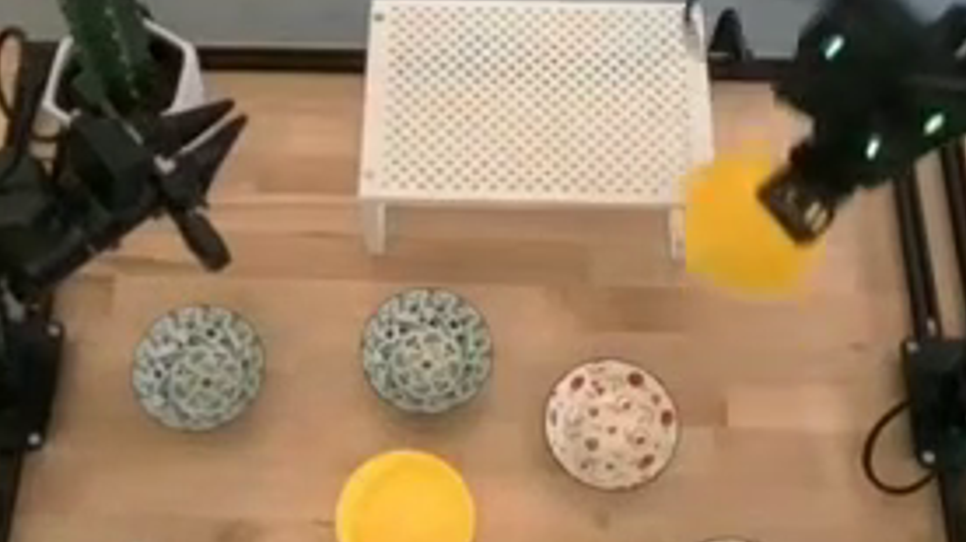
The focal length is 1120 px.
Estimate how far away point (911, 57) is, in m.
0.724
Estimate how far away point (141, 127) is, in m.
0.868
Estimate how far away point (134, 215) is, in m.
0.848
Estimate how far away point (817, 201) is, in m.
0.815
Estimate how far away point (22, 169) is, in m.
0.760
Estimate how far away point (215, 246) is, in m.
0.826
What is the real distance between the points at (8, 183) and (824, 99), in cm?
57.6
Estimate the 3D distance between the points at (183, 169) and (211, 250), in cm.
6.8
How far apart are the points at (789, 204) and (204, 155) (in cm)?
44.1
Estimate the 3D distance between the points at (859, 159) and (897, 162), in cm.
2.8
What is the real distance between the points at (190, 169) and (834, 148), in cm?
48.3
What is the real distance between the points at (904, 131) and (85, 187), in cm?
59.2
